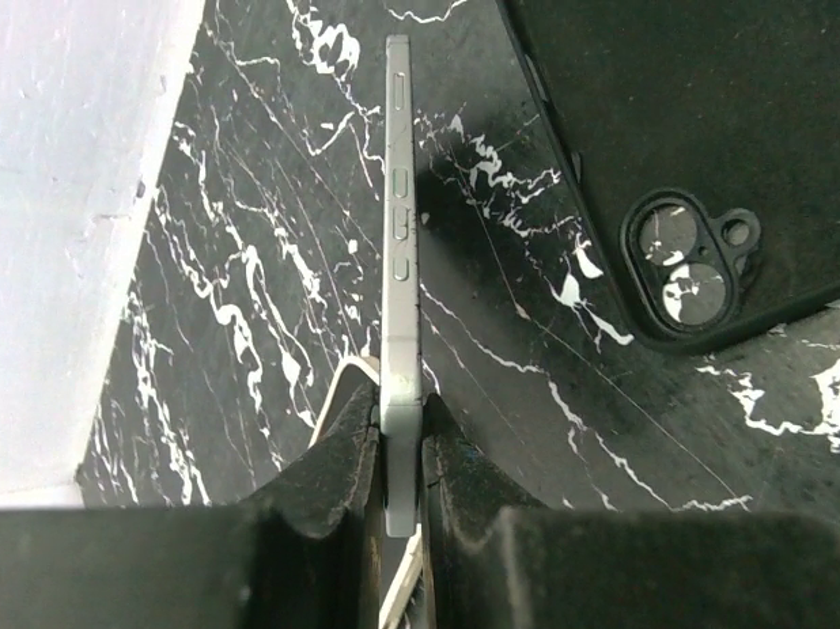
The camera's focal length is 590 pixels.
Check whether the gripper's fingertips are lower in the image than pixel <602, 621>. nope
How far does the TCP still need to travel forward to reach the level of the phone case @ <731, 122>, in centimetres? 4.9
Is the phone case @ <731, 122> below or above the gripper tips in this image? above
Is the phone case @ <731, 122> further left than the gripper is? nope
